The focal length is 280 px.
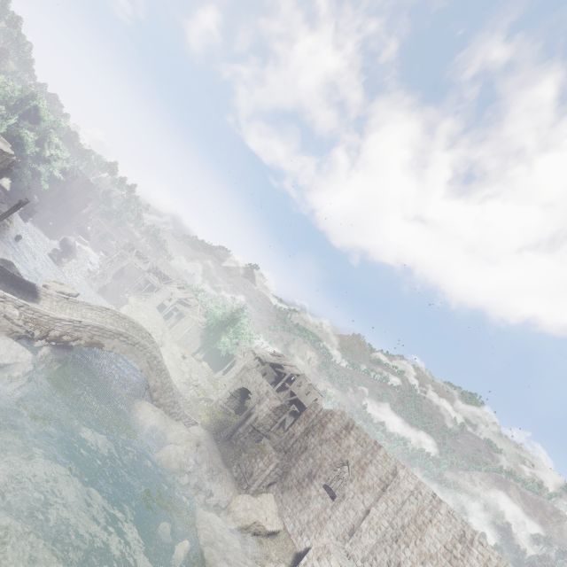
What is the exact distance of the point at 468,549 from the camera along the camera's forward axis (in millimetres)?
16688

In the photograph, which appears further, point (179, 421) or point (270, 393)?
point (270, 393)

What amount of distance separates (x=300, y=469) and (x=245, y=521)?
7.06m

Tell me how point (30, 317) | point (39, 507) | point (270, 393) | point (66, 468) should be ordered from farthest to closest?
point (270, 393) → point (30, 317) → point (66, 468) → point (39, 507)

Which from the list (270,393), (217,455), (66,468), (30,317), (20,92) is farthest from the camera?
(20,92)

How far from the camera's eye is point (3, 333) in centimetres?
1602

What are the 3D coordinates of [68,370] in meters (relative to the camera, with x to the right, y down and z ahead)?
(-15.95, 6.48, 21.05)

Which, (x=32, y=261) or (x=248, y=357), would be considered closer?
(x=32, y=261)

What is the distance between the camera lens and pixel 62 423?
53.7 feet

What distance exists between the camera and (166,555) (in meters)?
14.4

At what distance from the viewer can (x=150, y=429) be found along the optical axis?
22.0 metres

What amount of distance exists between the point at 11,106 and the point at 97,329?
110ft

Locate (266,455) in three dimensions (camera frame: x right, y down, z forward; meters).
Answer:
(-1.49, 14.86, 24.45)

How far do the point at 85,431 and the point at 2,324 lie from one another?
308 inches

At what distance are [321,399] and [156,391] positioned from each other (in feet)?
94.3

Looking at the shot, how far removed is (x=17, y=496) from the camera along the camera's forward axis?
1138 centimetres

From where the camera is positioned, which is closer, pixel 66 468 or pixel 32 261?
pixel 66 468

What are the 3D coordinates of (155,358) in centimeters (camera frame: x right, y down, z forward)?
(-1037, 607, 2297)

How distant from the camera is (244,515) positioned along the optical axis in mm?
19203

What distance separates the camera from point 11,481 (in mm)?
11633

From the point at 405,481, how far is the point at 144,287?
76377 mm

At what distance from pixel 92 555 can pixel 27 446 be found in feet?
19.0

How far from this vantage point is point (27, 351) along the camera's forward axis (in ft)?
54.1
